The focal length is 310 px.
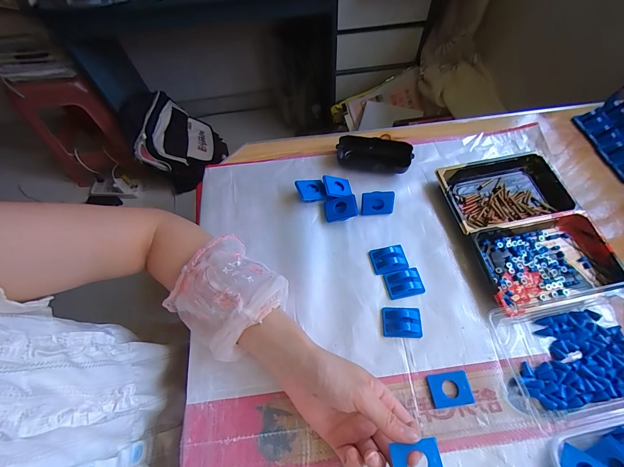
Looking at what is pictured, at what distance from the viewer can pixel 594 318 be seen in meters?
0.353

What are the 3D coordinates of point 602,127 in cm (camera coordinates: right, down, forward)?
(46.0, -16.8, 48.4)

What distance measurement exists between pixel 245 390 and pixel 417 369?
191 millimetres

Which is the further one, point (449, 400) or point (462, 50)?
point (462, 50)

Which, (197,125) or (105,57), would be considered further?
(197,125)

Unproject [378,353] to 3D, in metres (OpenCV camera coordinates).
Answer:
(0.076, 0.136, 0.349)

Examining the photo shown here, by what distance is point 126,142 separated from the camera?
1.258 metres

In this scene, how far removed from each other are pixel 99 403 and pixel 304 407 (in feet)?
0.614

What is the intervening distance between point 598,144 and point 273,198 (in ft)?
1.698

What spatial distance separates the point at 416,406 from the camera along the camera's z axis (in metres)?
0.321

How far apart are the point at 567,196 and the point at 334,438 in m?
0.428

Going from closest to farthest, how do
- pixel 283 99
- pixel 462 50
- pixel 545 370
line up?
pixel 545 370 < pixel 462 50 < pixel 283 99

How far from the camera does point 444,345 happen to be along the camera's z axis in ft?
1.147

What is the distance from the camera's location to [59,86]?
1.153 m

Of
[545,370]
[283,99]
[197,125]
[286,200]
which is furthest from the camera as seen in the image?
[283,99]

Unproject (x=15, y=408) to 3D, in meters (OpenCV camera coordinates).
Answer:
(-0.211, 0.125, 0.222)

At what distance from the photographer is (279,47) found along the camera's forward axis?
1.303 meters

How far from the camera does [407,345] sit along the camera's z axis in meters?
0.352

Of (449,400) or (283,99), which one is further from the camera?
(283,99)

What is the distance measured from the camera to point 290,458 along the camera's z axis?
303 millimetres

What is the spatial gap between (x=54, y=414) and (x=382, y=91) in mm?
1237

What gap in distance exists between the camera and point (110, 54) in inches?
43.06

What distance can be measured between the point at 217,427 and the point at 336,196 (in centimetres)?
30.6
